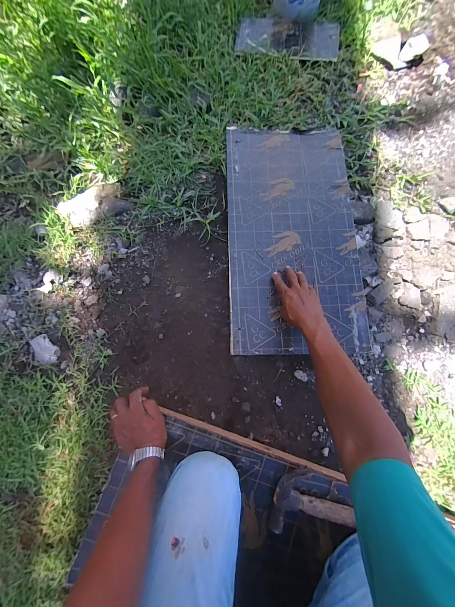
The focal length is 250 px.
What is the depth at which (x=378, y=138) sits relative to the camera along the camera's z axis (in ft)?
2.844

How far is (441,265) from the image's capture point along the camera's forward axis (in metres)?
0.737

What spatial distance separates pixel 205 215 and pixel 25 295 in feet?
1.696

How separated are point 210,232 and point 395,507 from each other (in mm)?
663

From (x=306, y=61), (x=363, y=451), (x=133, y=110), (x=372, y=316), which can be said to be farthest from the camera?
(x=306, y=61)

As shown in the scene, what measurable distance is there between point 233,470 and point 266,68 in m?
1.231

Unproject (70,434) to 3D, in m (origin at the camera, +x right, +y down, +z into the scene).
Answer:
(-0.361, 0.301, 0.573)

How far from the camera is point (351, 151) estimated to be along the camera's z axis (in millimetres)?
846

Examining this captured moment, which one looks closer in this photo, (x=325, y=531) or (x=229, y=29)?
(x=325, y=531)

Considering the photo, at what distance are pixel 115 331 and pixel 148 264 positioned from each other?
0.650ft

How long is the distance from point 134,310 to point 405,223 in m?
0.839

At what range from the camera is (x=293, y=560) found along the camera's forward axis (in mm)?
542

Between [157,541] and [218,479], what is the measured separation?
12.4 cm

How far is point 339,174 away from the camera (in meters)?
0.770

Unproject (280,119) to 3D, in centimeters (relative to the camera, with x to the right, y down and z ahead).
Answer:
(18.2, -63.1, 85.2)

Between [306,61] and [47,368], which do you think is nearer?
[47,368]

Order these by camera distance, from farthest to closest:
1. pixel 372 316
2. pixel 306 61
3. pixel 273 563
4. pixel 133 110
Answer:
pixel 306 61 → pixel 133 110 → pixel 372 316 → pixel 273 563

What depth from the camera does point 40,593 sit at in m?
0.531

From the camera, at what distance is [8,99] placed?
80.7 centimetres

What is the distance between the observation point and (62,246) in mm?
659

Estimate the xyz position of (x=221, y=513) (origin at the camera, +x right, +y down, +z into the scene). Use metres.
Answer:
(-0.010, 0.348, 0.411)

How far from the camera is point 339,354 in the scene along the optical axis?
0.429m

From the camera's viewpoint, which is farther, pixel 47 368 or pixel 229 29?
pixel 229 29
